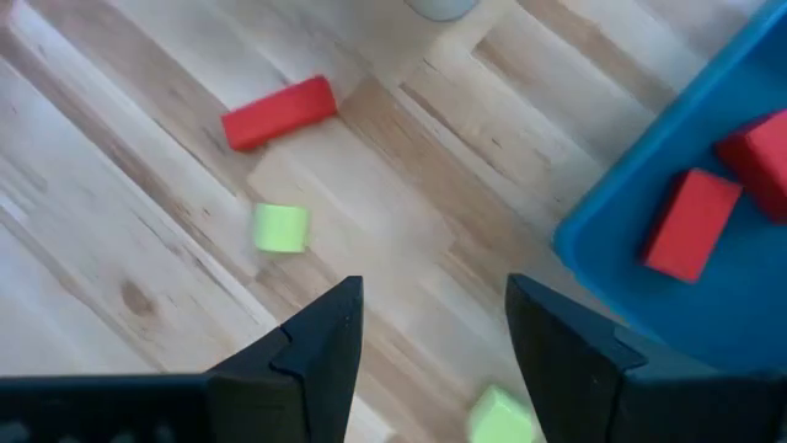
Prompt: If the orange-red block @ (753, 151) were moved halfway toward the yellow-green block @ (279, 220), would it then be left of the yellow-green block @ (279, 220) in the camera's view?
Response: No

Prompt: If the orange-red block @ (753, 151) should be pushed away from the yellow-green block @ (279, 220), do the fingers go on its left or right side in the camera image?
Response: Left

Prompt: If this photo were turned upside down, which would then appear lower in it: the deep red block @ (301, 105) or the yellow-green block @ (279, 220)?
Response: The deep red block

